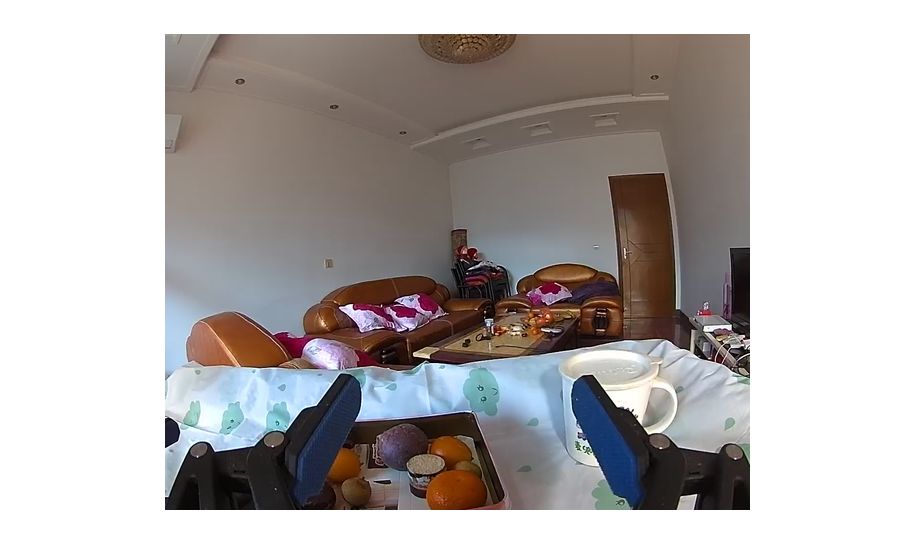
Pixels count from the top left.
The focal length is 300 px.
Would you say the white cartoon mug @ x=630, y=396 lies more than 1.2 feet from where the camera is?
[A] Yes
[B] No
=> [B]
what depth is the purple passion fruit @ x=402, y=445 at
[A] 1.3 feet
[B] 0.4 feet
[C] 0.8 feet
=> [C]
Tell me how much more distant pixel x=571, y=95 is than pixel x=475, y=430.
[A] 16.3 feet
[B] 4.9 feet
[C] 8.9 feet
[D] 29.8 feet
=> [C]
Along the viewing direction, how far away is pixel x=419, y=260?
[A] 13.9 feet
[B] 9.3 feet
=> [A]
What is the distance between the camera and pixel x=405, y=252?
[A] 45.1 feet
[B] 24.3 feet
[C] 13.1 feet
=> [C]
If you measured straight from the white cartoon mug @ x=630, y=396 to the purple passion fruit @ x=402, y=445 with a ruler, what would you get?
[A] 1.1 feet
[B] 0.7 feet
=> [B]
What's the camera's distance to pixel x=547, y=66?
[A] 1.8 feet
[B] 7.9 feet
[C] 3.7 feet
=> [B]
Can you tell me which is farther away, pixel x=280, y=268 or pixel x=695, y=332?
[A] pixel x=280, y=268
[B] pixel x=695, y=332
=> [A]
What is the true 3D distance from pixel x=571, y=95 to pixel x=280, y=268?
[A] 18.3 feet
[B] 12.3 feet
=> [B]
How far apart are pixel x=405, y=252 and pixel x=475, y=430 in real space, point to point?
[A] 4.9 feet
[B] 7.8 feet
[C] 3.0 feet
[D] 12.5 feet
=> [D]
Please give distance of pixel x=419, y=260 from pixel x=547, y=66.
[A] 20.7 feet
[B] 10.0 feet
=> [B]
